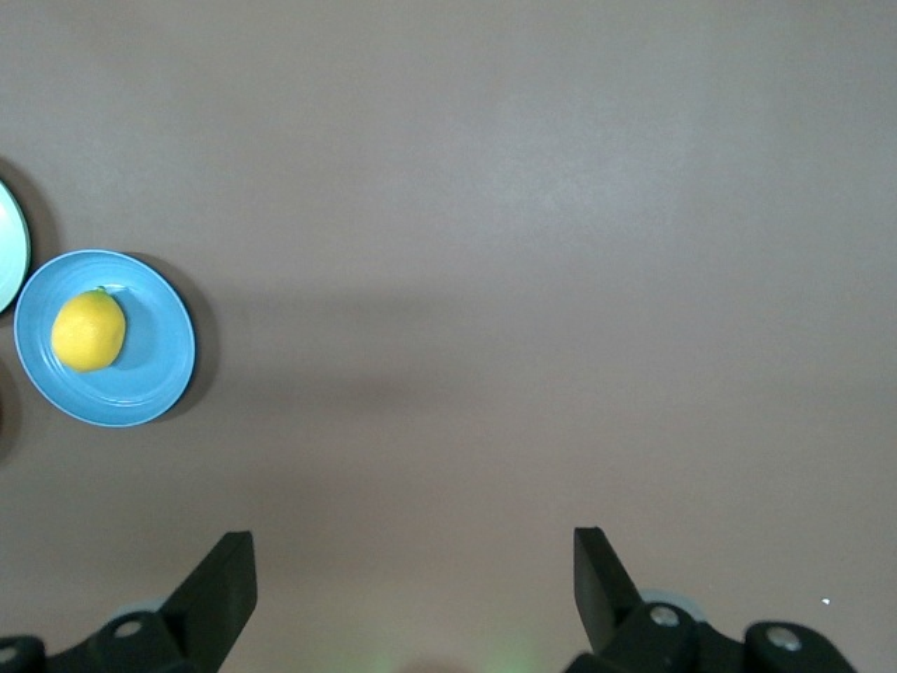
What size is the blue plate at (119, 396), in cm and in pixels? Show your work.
Actual span ≈ 19.6 cm
Edge pixels: (37, 270), (171, 404)
Span in the image = √((171 − 37)² + (404 − 270)²) = 190 px
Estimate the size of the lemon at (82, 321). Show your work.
Actual span ≈ 7.6 cm
Edge pixels: (71, 298), (105, 366)
Span in the image = √((105 − 71)² + (366 − 298)²) = 76 px
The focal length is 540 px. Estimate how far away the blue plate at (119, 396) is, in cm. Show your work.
Depth = focal length × actual span ÷ span in the image = 540 × 19.6 ÷ 190 = 55.7 cm
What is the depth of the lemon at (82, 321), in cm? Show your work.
Depth = focal length × actual span ÷ span in the image = 540 × 7.6 ÷ 76 = 54.0 cm
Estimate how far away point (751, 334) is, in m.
0.589
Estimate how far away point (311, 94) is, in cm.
55.4
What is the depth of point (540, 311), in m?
0.591
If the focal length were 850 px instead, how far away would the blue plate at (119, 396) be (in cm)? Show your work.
Depth = focal length × actual span ÷ span in the image = 850 × 19.6 ÷ 190 = 87.7 cm
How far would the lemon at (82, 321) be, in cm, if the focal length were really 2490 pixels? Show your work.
Depth = focal length × actual span ÷ span in the image = 2490 × 7.6 ÷ 76 = 249.0 cm
